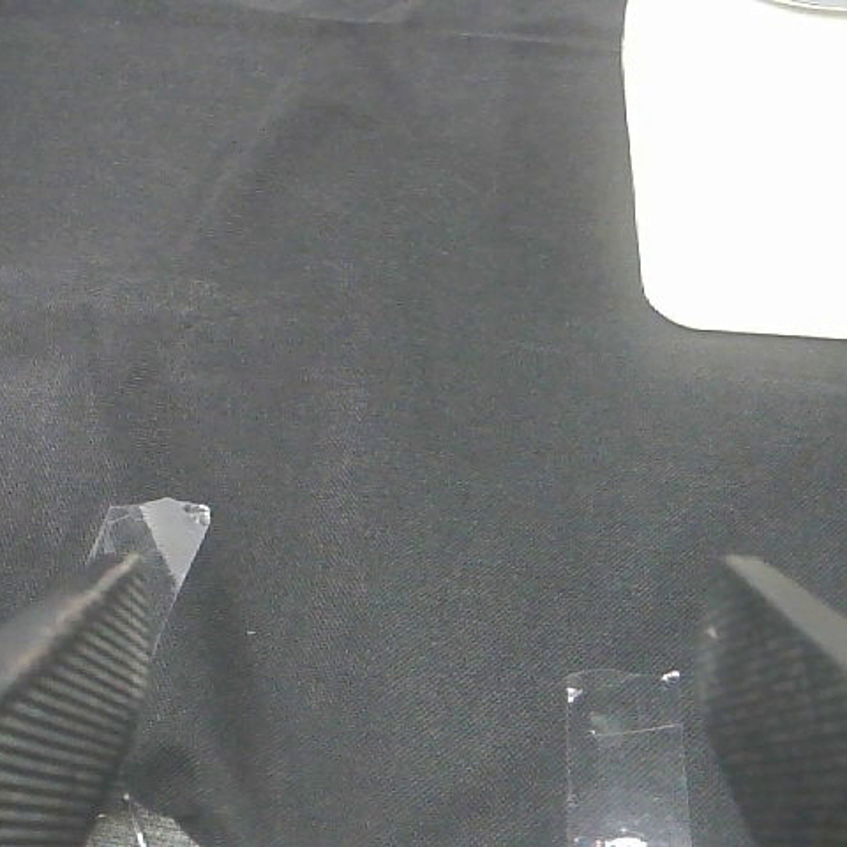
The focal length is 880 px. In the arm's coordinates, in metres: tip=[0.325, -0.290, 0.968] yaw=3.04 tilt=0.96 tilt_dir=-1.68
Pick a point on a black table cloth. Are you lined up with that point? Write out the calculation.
Black table cloth: pixel (390, 320)
Going straight down, the gripper lands: below the image
Error right in the image ≈ -0.007 m
Error up in the image ≈ 0.273 m
Image right, in the arm's axes = (cos(yaw), sin(yaw)) = (cos(3.04), sin(3.04)) = (-0.995, 0.101)
Image up, in the arm's axes = (-sin(yaw), cos(yaw)) = (-0.101, -0.995)
Move = error right × image right + error up × image up = -0.007 × (-0.995, 0.101) + 0.273 × (-0.101, -0.995) = (-0.021, -0.272) m
Target = tip + move = (0.325, -0.290) + (-0.021, -0.272) = (0.304, -0.562) m
Length of the move = √((-0.021)² + (-0.272)²) = 0.273 m
Lined up (within 0.02 m)? 0.273 ≥ 0.02, so no
